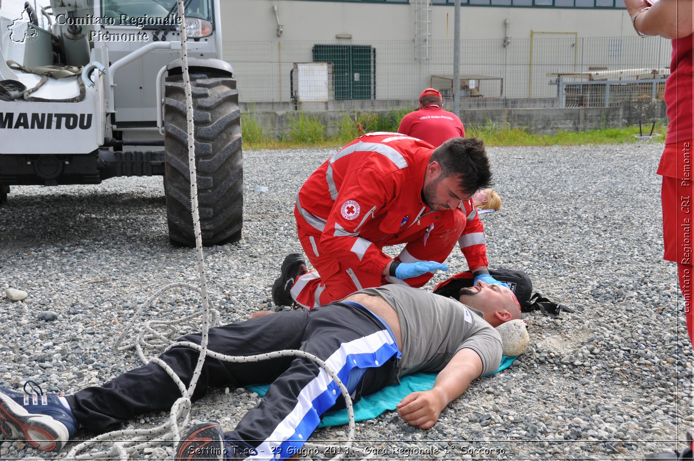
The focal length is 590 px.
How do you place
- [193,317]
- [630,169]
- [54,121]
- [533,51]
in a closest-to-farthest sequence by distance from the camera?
[193,317], [54,121], [630,169], [533,51]

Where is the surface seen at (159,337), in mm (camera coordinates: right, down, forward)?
(-860, 490, 2699)

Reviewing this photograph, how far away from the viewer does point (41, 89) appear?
163 inches

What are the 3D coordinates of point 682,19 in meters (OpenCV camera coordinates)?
(0.92, -0.58, 1.61)

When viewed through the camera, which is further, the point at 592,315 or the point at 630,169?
the point at 630,169

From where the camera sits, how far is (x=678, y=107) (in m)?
1.70

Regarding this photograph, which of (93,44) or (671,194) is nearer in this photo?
(671,194)

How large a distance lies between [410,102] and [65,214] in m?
9.63

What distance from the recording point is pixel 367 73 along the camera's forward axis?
1691 centimetres

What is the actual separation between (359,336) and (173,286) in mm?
1138

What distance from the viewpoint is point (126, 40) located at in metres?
4.81

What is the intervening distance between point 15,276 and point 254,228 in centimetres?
209

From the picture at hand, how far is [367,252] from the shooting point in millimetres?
2768

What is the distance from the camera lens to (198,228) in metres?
1.97

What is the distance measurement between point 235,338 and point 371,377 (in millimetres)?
540

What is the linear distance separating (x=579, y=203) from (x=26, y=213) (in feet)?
19.2

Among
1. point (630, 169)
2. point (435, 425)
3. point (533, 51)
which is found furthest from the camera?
point (533, 51)

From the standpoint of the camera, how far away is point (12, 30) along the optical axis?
4820 millimetres

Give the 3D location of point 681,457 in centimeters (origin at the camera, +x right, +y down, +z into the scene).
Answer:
(98, 66, 172)

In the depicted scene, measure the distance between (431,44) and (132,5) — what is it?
45.0 feet

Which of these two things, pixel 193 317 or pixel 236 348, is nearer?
pixel 236 348

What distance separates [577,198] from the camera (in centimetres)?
689

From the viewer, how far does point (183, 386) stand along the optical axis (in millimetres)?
2059
